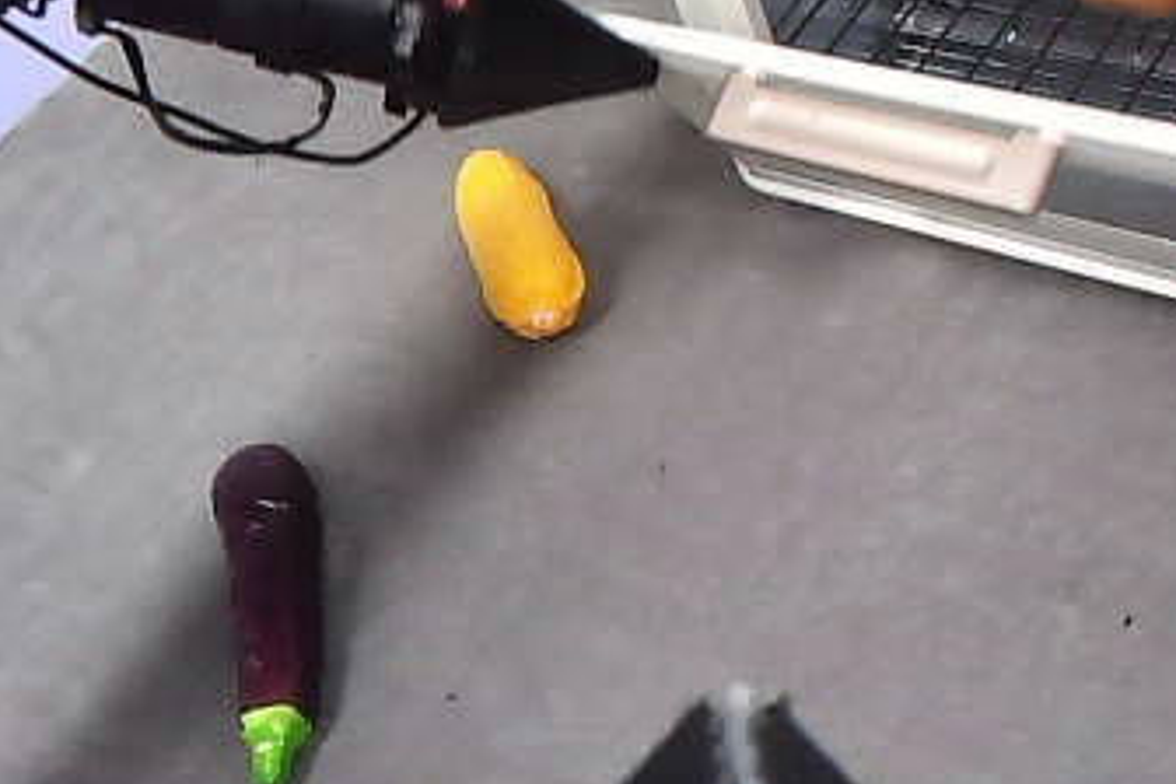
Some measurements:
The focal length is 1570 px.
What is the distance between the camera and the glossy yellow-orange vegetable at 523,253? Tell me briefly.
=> It's 74.9cm away.
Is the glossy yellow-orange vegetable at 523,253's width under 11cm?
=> yes
